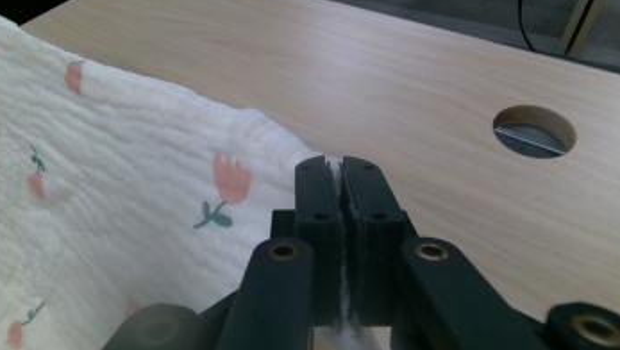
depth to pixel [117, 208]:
0.180 metres
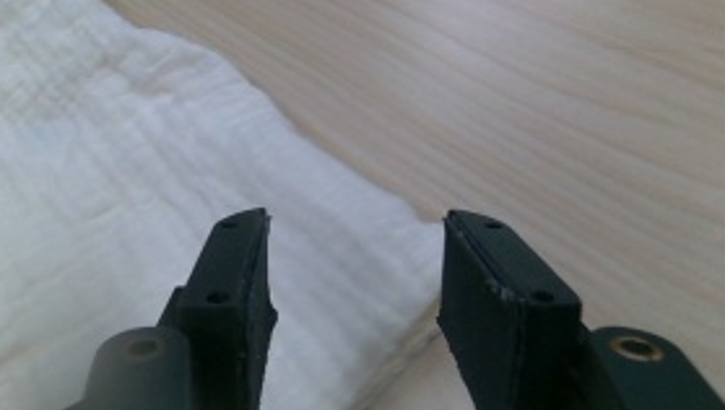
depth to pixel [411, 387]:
0.156 metres
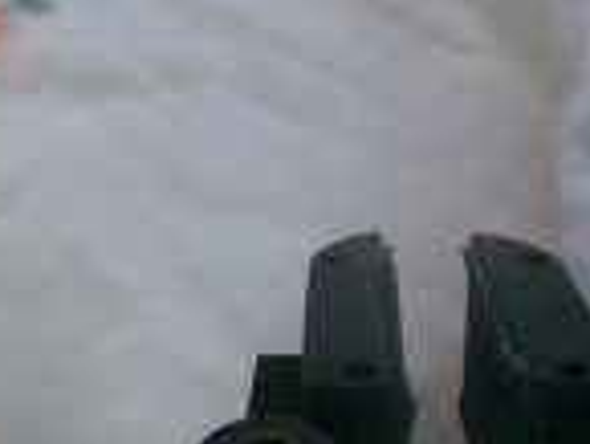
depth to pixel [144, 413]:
0.123 metres
